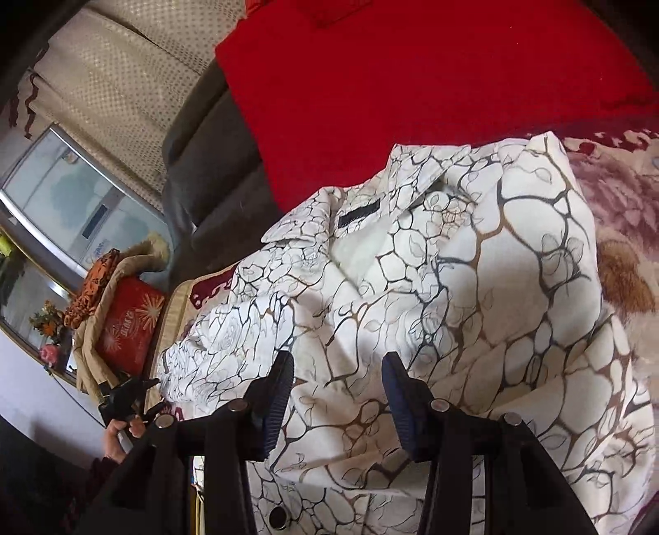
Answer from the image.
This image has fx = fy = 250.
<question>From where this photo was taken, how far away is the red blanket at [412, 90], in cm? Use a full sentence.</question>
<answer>The depth of the red blanket at [412, 90] is 29.7 centimetres.</answer>
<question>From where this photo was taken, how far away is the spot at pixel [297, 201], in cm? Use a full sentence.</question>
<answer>The depth of the spot at pixel [297, 201] is 48.1 centimetres.</answer>
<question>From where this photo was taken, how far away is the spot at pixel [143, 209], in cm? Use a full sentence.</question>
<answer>The depth of the spot at pixel [143, 209] is 102.0 centimetres.</answer>
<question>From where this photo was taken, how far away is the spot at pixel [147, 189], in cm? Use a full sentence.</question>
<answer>The depth of the spot at pixel [147, 189] is 100.8 centimetres.</answer>
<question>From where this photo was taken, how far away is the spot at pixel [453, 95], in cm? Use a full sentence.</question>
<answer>The depth of the spot at pixel [453, 95] is 26.8 centimetres.</answer>
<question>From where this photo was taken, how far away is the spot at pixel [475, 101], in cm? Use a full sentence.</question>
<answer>The depth of the spot at pixel [475, 101] is 25.5 centimetres.</answer>
